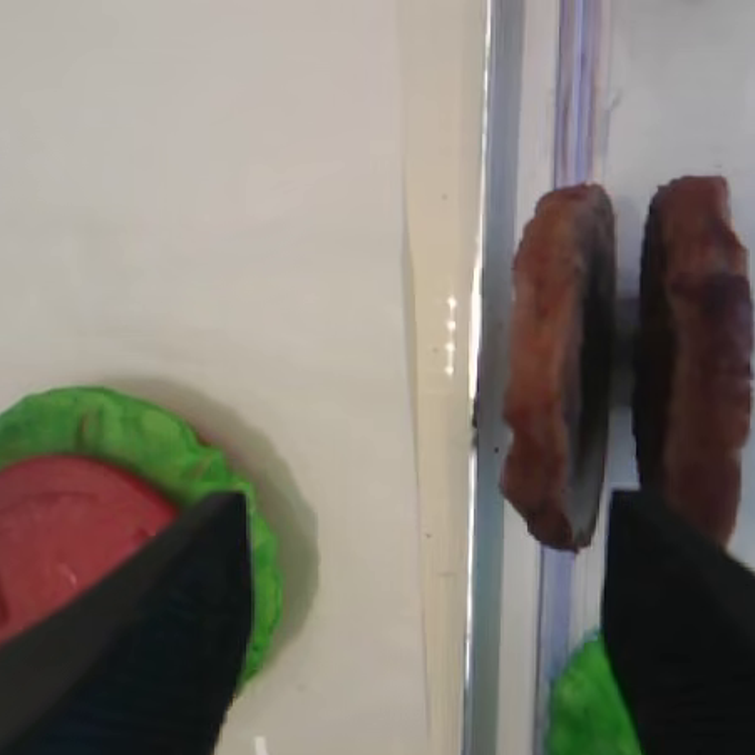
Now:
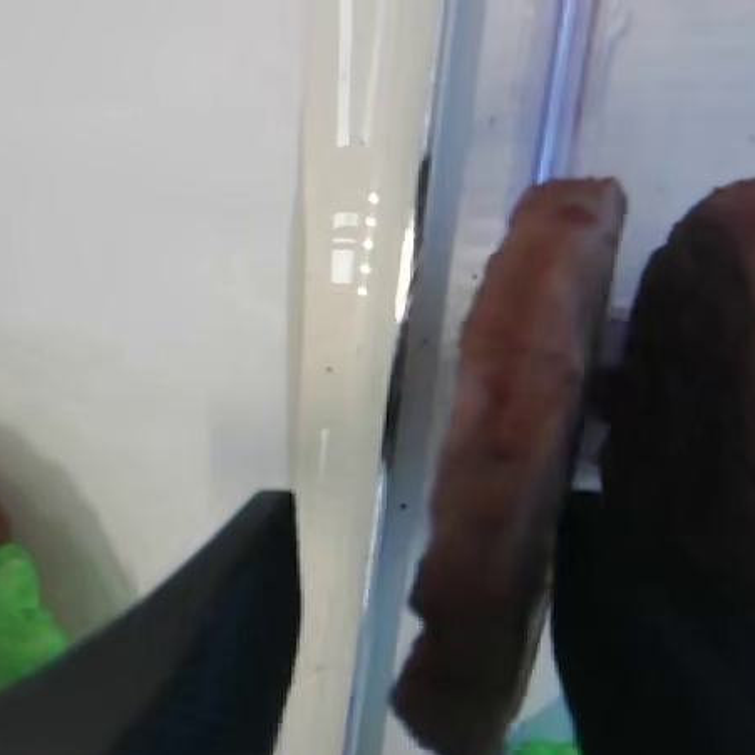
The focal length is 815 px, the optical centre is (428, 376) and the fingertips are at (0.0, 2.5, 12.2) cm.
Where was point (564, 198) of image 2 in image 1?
[567, 191]
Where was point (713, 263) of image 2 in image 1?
[654, 228]
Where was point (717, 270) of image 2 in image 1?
[655, 231]
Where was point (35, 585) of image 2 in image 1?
[254, 502]
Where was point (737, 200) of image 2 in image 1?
[667, 189]
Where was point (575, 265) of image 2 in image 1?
[573, 217]
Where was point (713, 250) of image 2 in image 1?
[654, 221]
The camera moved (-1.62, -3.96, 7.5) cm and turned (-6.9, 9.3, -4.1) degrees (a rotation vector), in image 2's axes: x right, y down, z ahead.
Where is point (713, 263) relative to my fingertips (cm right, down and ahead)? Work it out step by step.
Same point in image 1: (654, 228)
Lens distortion: small
Without the rotation = (654, 228) rotated by (6.9, -9.3, 4.1) degrees = (534, 142)
Parallax in x = 534 − 713 = -179 px
Pixels from centre = 534 − 428 = 106 px
Depth = (focal length × move right − pixels from centre × move ahead) ÷ parallax = (815 × (-1.62) − 106 × 7.5) ÷ (-179) = (-1320.3 − 795) ÷ (-179) = -2115.3 ÷ (-179) = 11.8 cm
Right of the camera = (x − centre x) × depth ÷ focal length = (713 − 428) × 11.8 ÷ 815 = 4.1 cm
Down from the camera = (y − centre y) × depth ÷ focal length = (263 − 376) × 11.8 ÷ 815 = -1.6 cm
From the fingertips = (right, down, depth) − fingertips = (4.1, -1.6, 11.8) − (0.0, 2.5, 12.2) = (4.1, -4.1, -0.4) cm
Is that point where the fingertips would close? no
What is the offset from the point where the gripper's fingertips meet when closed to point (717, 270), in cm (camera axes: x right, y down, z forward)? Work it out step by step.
Same point in image 1: (655, 231)
Lens distortion: small
Without the rotation = (655, 231) rotated by (6.9, -9.3, 4.1) degrees = (535, 145)
Parallax in x = 535 − 717 = -182 px
Pixels from centre = 535 − 428 = 107 px
Depth = (focal length × move right − pixels from centre × move ahead) ÷ parallax = (815 × (-1.62) − 107 × 7.5) ÷ (-182) = (-1320.3 − 802.5) ÷ (-182) = -2122.8 ÷ (-182) = 11.7 cm
Right of the camera = (x − centre x) × depth ÷ focal length = (717 − 428) × 11.7 ÷ 815 = 4.1 cm
Down from the camera = (y − centre y) × depth ÷ focal length = (270 − 376) × 11.7 ÷ 815 = -1.5 cm
From the fingertips = (right, down, depth) − fingertips = (4.1, -1.5, 11.7) − (0.0, 2.5, 12.2) = (4.1, -4.0, -0.5) cm
Is that point where the fingertips would close? no
